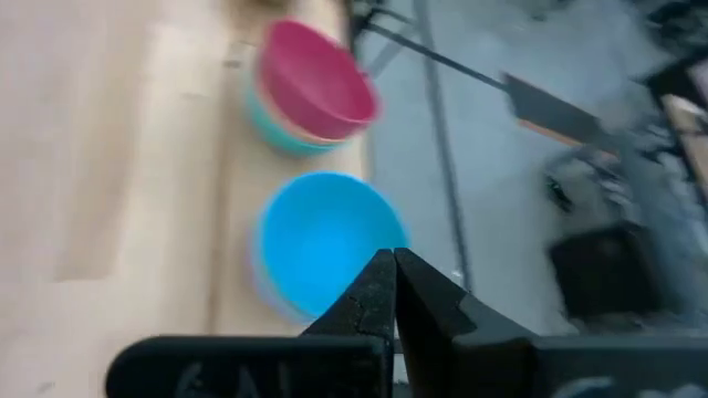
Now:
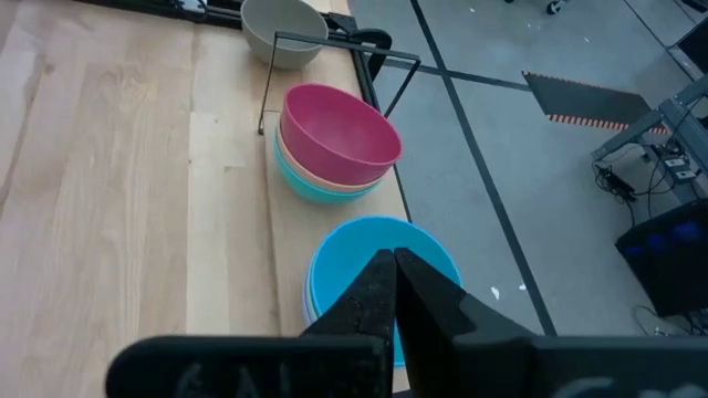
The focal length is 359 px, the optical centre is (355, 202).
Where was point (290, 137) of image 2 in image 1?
[266, 75]
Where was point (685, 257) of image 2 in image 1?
[600, 270]
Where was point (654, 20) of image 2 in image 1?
[627, 51]
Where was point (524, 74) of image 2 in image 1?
[505, 75]
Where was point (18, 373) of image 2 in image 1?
out of view
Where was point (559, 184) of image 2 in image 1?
[511, 185]
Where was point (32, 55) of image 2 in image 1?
out of view
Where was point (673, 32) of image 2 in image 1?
[639, 67]
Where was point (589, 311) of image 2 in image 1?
[510, 305]
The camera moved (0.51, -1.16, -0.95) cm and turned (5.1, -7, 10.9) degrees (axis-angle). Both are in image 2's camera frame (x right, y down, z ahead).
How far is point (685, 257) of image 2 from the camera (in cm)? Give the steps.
Same point in image 1: (600, 270)
Lens distortion: small
With the camera's turn undone = (600, 270) rotated by (-5.1, 7, -10.9) degrees = (688, 254)
Disparity in x = 688 − 685 = 3 px, too small to triangulate
Depth by eye ≈ 173.6 cm
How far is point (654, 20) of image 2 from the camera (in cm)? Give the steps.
Same point in image 1: (627, 51)
Lens distortion: small
With the camera's turn undone = (627, 51) rotated by (-5.1, 7, -10.9) degrees = (655, 19)
Disparity in x = 655 − 654 = 1 px, too small to triangulate
Depth by eye ≈ 419.3 cm
